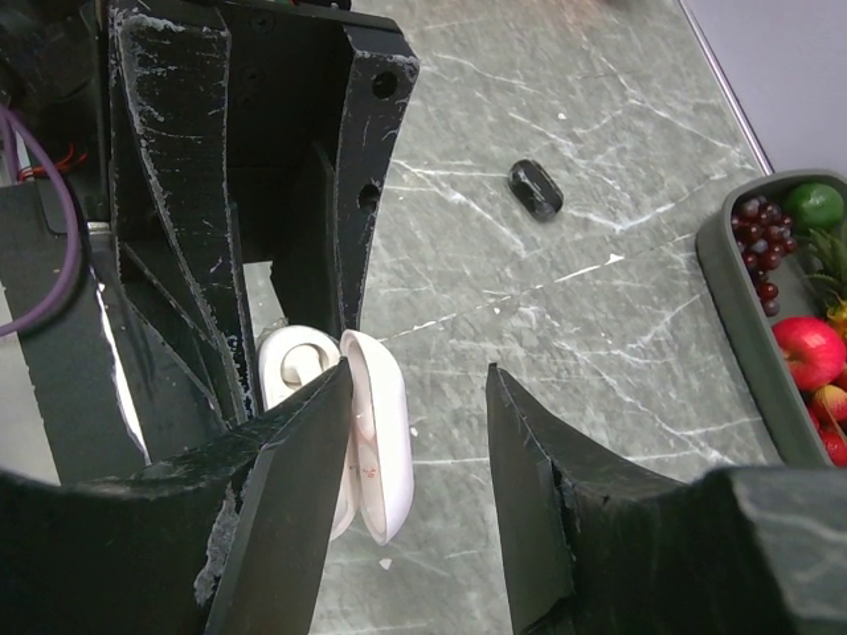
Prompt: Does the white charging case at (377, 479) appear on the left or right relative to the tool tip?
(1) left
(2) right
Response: (1) left

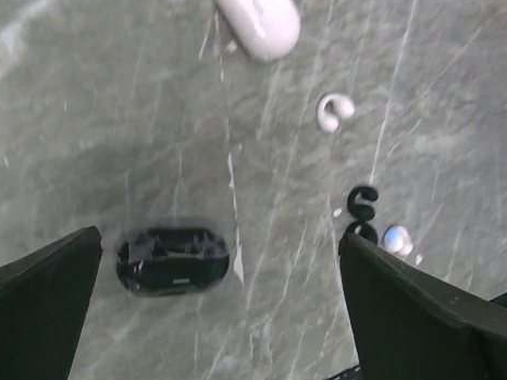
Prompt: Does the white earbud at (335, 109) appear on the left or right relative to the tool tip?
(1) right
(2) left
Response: (1) right

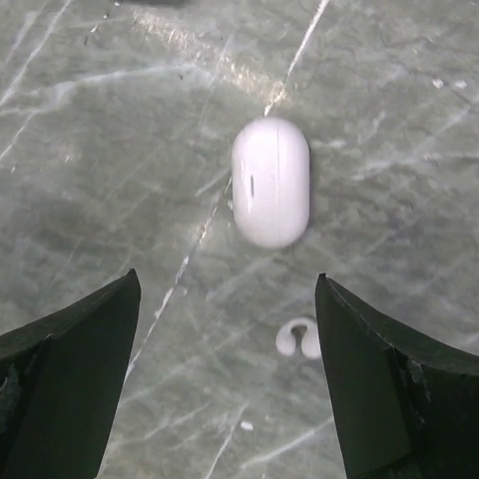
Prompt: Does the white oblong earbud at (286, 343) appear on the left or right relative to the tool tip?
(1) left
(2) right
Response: (2) right

